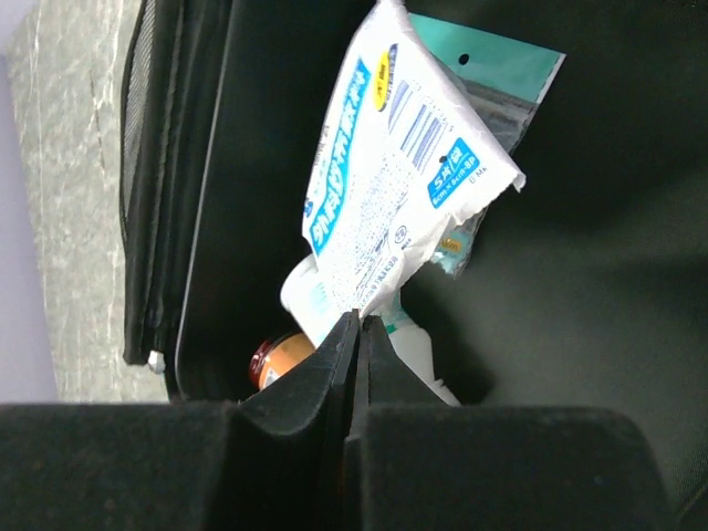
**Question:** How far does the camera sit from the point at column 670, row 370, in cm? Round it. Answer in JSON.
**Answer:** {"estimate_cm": 16}

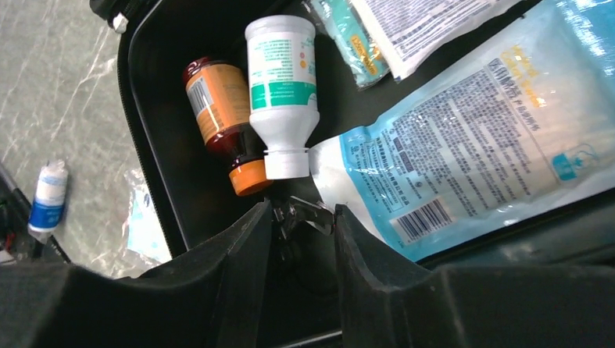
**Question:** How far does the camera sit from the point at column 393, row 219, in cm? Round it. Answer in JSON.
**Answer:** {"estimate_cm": 20}

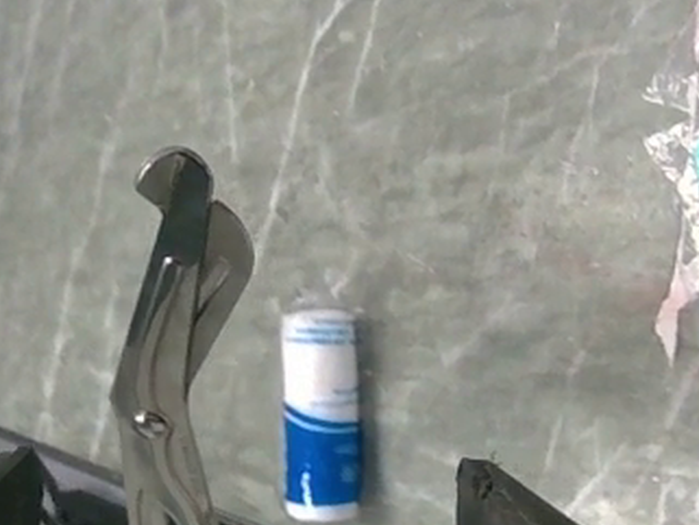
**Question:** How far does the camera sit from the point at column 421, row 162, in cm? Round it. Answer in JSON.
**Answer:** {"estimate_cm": 37}

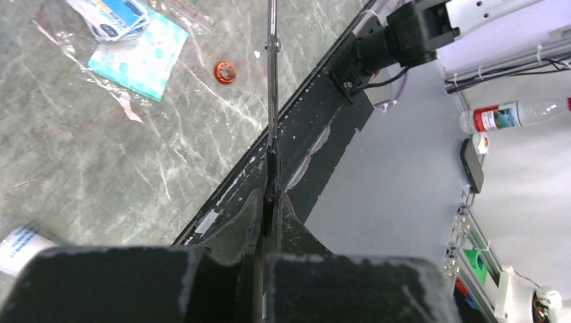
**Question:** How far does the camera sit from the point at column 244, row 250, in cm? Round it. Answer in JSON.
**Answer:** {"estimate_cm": 7}

